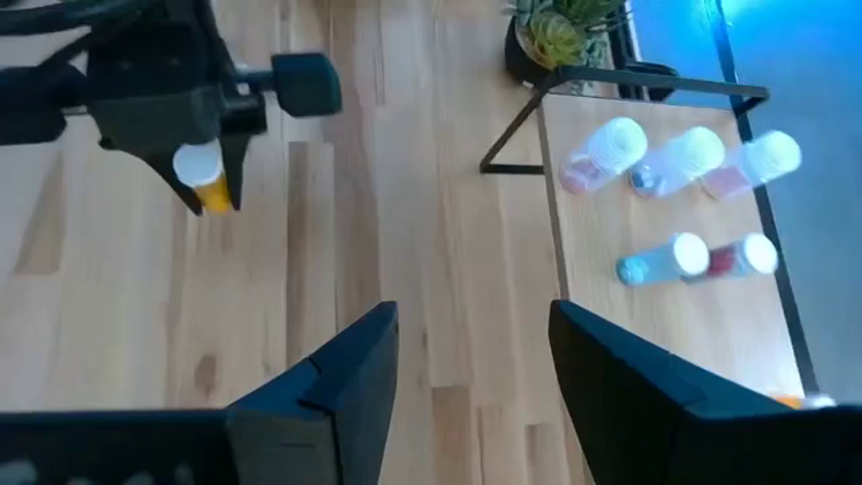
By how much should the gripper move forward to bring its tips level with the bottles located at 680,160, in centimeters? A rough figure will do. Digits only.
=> 21
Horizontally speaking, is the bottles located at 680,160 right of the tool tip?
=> yes
